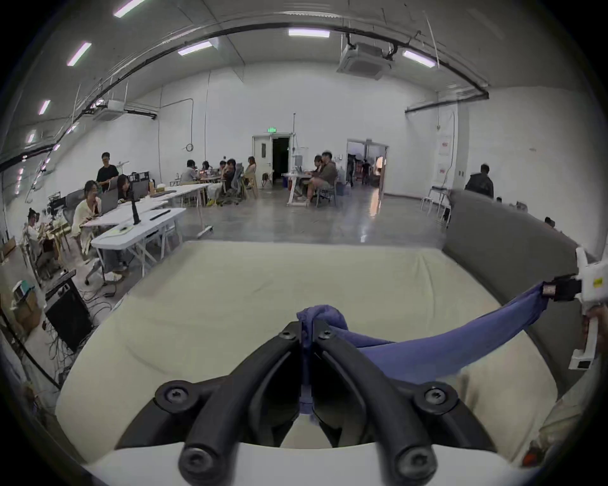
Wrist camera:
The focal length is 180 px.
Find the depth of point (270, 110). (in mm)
5362 mm
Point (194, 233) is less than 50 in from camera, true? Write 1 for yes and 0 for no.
0
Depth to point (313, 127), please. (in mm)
5701 mm
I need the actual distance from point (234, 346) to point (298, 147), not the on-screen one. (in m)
6.739 m
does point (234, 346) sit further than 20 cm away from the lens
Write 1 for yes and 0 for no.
1
